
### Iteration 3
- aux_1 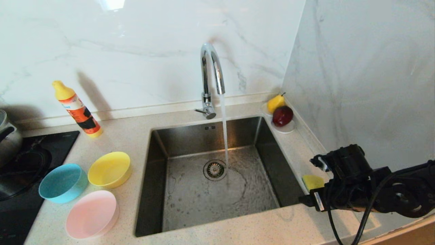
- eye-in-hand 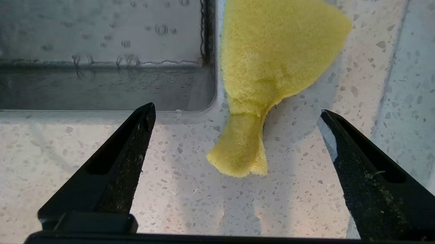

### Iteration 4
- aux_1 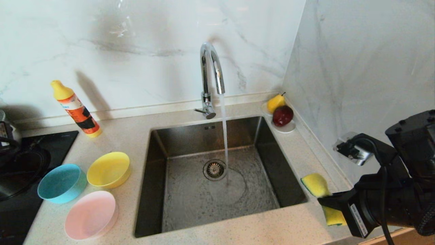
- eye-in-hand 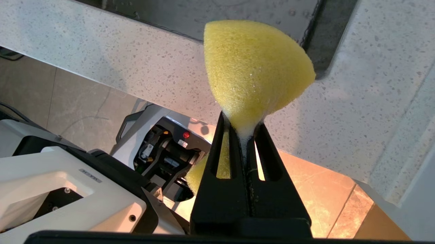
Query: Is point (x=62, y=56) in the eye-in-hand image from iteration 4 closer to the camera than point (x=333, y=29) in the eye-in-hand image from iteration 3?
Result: no
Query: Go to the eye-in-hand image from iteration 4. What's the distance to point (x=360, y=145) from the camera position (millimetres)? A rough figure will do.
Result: 281
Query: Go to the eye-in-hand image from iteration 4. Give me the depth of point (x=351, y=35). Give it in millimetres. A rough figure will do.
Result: 261
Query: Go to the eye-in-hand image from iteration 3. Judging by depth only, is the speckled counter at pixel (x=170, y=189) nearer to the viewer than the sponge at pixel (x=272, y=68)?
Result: no
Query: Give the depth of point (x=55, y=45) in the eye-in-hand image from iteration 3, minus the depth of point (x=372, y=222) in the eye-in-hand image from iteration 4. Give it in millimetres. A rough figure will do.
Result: -813
